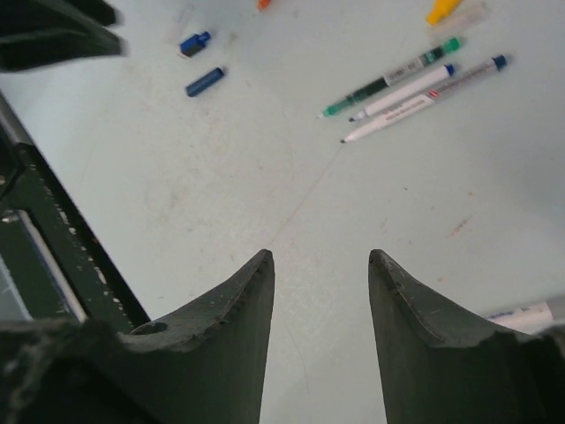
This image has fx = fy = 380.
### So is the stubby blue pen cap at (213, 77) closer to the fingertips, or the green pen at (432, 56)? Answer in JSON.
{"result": "green pen"}

